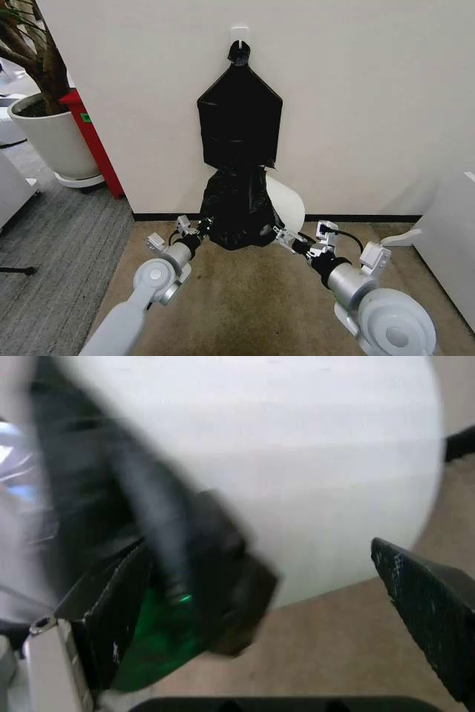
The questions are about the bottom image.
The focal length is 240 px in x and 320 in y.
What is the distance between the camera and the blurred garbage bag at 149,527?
12.2cm.
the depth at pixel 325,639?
51.5cm.
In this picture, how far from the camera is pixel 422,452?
17.1cm.
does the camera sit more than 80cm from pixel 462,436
Nope.
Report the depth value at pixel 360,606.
49.9cm.
